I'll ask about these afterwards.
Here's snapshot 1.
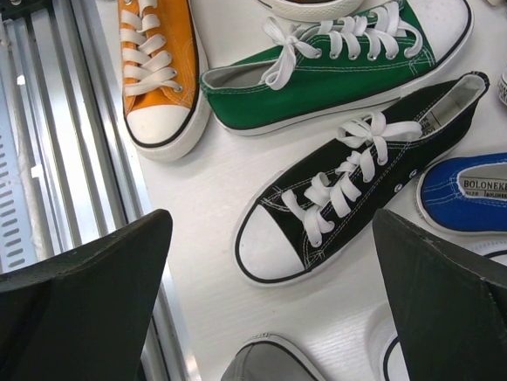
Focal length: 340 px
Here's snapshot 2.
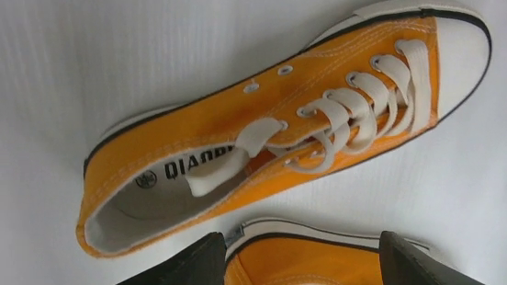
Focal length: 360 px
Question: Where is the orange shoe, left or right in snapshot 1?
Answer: Left.

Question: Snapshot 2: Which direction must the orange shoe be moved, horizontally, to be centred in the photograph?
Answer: Left.

